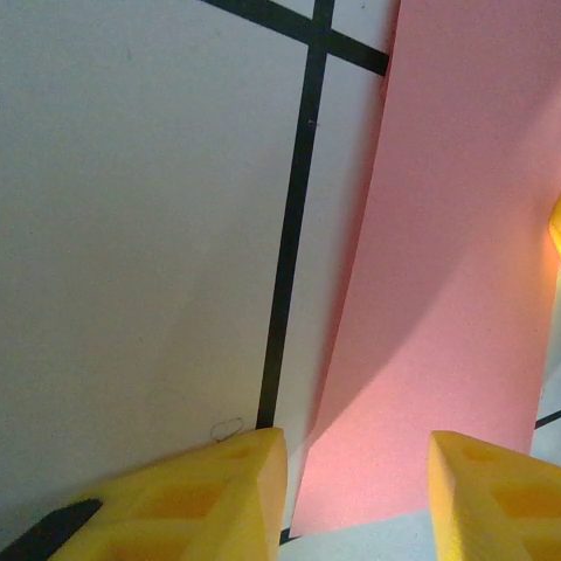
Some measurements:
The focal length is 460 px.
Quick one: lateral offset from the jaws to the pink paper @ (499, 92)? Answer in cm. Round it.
3 centimeters right

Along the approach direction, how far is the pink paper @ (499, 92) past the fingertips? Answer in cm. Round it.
~5 centimeters

